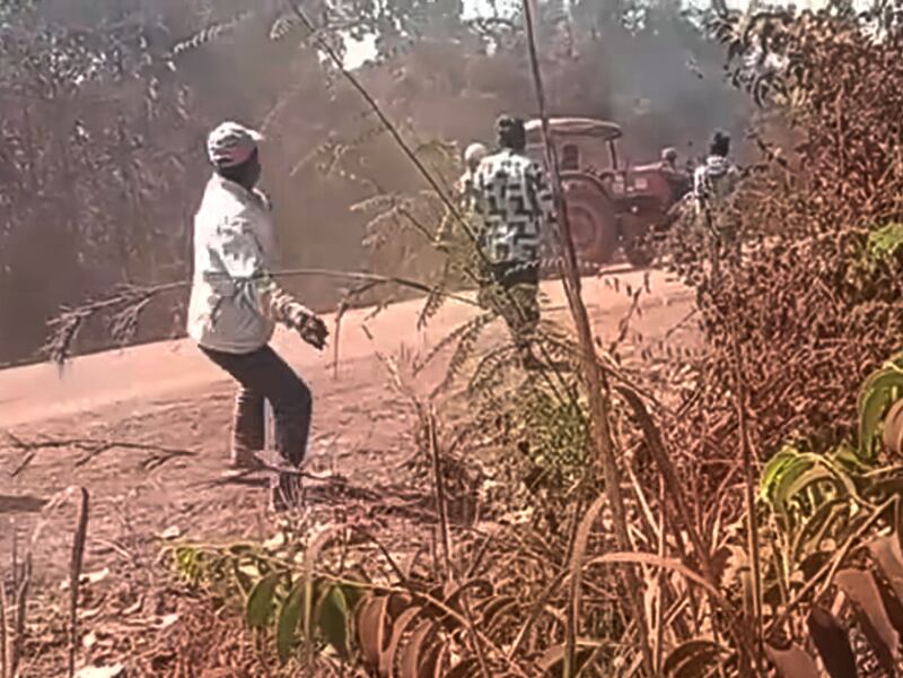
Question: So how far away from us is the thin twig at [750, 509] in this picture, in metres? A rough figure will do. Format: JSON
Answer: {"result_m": 4.3}

